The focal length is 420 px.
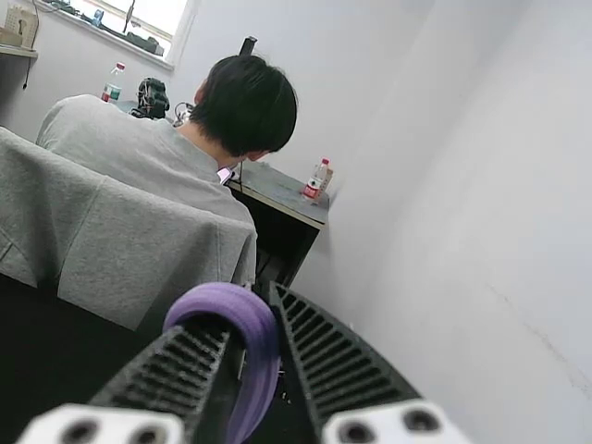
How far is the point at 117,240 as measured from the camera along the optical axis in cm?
63.9

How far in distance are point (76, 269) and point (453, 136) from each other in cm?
135.7

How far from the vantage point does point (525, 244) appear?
886mm

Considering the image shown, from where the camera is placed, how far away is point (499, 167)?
1.15 meters

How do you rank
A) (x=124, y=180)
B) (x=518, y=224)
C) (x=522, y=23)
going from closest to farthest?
(x=124, y=180), (x=518, y=224), (x=522, y=23)

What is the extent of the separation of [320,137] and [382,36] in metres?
0.66

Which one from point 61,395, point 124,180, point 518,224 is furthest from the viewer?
point 518,224

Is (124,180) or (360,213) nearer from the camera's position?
(124,180)

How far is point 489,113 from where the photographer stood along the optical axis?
135.9cm

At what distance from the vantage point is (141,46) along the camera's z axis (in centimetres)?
256.3

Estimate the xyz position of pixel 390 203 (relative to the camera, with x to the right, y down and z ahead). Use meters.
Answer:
(0.449, -0.065, 1.865)

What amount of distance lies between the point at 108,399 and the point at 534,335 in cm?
82.5

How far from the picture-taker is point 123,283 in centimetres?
65.9

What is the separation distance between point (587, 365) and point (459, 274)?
486 mm

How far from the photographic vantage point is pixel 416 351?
112.0 cm

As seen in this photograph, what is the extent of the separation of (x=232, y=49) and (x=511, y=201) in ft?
6.42

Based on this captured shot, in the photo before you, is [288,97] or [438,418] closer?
[438,418]

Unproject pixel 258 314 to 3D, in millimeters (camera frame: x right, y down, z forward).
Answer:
(-9, 27, 115)

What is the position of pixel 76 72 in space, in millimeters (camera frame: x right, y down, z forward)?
(-1330, -903, 2623)

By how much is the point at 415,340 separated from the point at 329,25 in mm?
1904

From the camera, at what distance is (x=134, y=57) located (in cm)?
257.2

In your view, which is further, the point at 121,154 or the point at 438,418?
the point at 121,154

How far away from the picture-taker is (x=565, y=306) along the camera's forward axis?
27.77 inches
